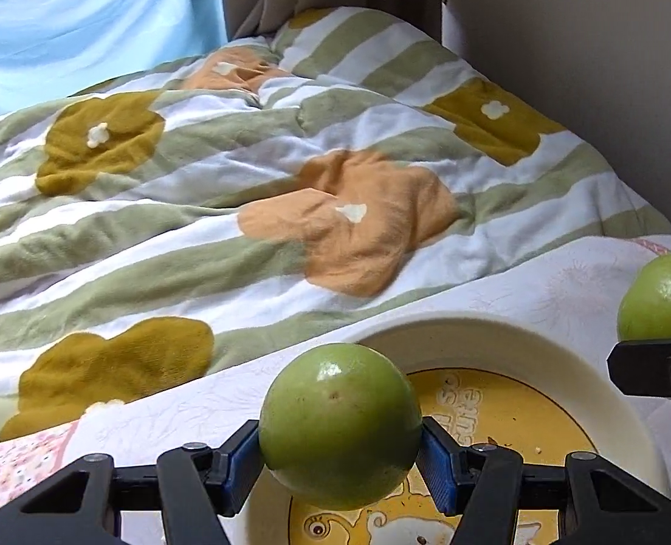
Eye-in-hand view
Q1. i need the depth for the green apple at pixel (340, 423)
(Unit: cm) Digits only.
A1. 11.3

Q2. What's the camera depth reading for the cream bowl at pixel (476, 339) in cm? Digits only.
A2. 22.4

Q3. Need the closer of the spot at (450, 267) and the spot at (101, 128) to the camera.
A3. spot at (450, 267)

